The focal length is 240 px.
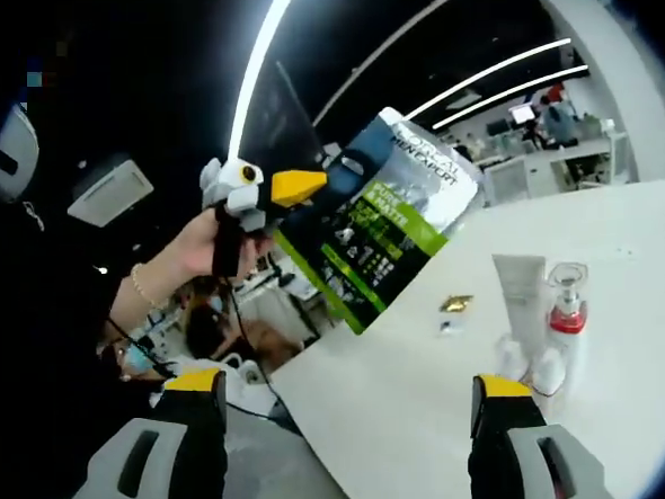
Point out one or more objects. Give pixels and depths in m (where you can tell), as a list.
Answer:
- white squeeze tube [519, 301]: 0.167 m
- white round table [440, 402]: 0.253 m
- red collar [568, 322]

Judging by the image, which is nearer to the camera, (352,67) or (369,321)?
(369,321)

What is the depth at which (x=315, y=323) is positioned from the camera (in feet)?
5.89

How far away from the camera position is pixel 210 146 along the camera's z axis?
2.78m

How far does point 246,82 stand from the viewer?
5.889ft

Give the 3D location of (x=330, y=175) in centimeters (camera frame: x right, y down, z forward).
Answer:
(-0.2, -6.2, 19.1)

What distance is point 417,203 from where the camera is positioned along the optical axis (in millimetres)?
161

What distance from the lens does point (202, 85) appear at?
1.69 metres

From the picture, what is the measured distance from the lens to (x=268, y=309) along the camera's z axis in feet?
5.73

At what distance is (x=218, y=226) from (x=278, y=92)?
0.55 m

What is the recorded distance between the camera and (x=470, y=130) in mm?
4440

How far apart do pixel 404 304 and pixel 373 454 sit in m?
0.42

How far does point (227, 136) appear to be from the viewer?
279.7 cm

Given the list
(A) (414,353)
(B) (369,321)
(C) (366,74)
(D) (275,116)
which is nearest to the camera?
(B) (369,321)

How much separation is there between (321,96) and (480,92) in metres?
3.87

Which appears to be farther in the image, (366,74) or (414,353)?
(366,74)

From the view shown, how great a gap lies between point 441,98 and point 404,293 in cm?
549.3

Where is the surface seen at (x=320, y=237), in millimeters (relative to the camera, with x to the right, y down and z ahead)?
(-9, -10, 187)
